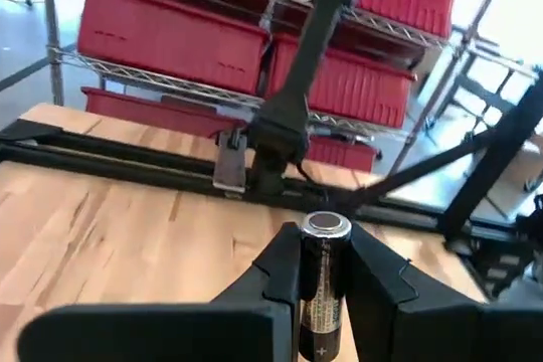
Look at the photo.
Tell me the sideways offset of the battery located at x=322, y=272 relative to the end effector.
left: 0.2 centimeters
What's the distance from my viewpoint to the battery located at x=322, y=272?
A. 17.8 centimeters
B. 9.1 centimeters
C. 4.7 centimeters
B
